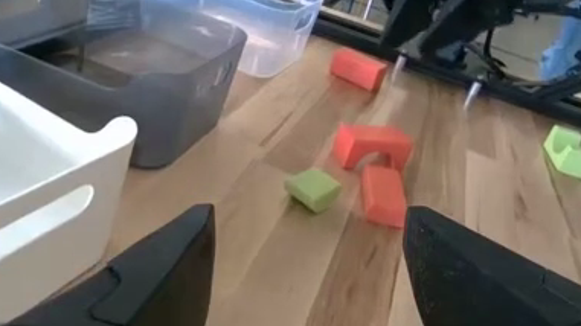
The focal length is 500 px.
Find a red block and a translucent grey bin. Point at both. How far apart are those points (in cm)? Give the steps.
Red block: pixel (363, 139), depth ≈ 42.8 cm
Translucent grey bin: pixel (102, 51), depth ≈ 50.8 cm
Gap in the image plane ≈ 27.0 cm
Depth gap = 50.8 - 42.8 = 8.0 cm
Distance = sqrt(gap in the image plane^2 + depth gap^2) = sqrt(27.0^2 + 8.0^2) = 28.2 cm
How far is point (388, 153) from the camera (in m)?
0.438
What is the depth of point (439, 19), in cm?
39.6
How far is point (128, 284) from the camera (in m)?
0.069
